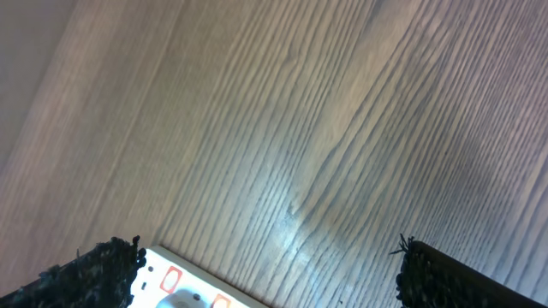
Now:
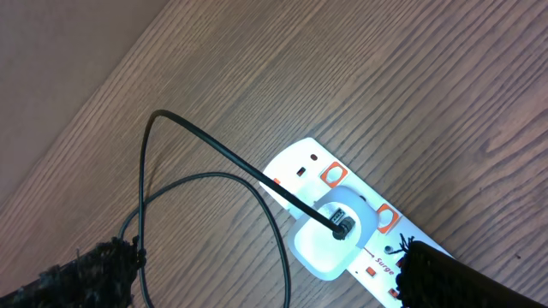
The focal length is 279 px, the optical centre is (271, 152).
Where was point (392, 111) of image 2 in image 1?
[212, 199]
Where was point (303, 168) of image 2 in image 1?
[144, 283]
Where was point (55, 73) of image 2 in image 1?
out of view
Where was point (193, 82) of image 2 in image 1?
[51, 218]
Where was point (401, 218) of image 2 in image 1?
[234, 303]
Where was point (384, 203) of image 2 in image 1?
[218, 293]
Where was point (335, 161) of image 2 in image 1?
[171, 265]
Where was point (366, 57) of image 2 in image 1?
[180, 156]
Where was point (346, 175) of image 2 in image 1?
[181, 277]
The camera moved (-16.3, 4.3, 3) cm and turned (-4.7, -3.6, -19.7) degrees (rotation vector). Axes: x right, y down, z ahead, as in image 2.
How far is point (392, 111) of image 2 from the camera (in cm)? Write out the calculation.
In image 1: (212, 199)
Lens distortion: small
Without the rotation = (212, 199) rotated by (4.7, 3.6, 19.7) degrees = (222, 157)
Shift in x = 222 − 392 = -170 px
Pixels from centre = 222 − 271 = -49 px
Depth = (focal length × move right − pixels from centre × move ahead) / shift = (279 × (-16.3) − (-49) × 3) / (-170) = (-4547.7 − (-147)) / (-170) = -4400.7 / (-170) = 25.9 cm
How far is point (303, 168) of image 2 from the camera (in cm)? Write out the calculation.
In image 1: (144, 283)
Lens distortion: small
Without the rotation = (144, 283) rotated by (4.7, 3.6, 19.7) degrees = (137, 209)
Shift in x = 137 − 303 = -166 px
Pixels from centre = 137 − 271 = -134 px
Depth = (focal length × move right − pixels from centre × move ahead) / shift = (279 × (-16.3) − (-134) × 3) / (-166) = (-4547.7 − (-402)) / (-166) = -4145.7 / (-166) = 25.0 cm
